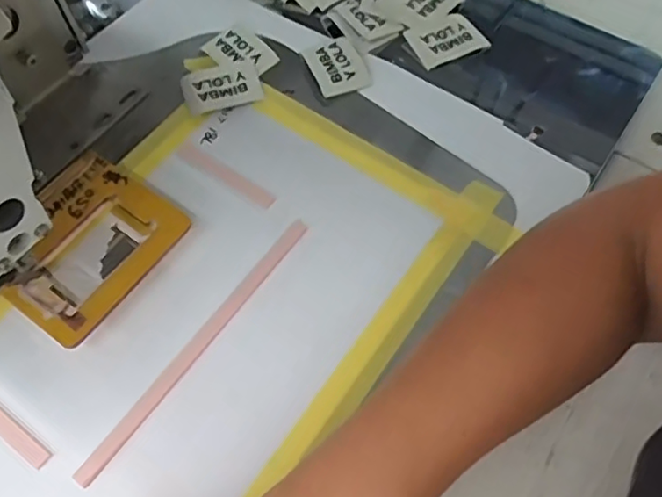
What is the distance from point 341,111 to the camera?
0.438 metres

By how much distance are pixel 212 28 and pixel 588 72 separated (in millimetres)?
301

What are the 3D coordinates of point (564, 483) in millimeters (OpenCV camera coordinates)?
(132, 133, 335)

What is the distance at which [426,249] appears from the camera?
1.256ft

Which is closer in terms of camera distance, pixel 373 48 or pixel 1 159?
pixel 1 159

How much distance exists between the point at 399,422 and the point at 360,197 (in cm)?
17.5

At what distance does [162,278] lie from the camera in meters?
0.384

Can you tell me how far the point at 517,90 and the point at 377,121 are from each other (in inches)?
4.35

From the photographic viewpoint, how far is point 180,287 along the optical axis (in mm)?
382

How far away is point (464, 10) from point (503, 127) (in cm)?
11.8

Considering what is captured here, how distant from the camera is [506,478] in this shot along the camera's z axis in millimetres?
336

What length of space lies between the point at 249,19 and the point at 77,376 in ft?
1.003

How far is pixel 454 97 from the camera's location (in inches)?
17.59

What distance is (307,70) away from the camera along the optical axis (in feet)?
1.502

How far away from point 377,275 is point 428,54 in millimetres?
190

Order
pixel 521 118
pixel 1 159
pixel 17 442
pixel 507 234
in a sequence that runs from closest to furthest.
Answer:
pixel 1 159, pixel 17 442, pixel 507 234, pixel 521 118

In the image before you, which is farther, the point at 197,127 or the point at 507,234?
the point at 197,127

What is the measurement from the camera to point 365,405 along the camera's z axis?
28.2 cm

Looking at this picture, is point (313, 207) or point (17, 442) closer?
point (17, 442)

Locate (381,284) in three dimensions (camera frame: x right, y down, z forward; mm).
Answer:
(33, 24, 390)

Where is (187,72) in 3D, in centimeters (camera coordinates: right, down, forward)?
(-11.2, -13.7, 46.3)

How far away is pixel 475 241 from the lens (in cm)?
38.2

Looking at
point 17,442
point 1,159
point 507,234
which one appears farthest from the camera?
point 507,234
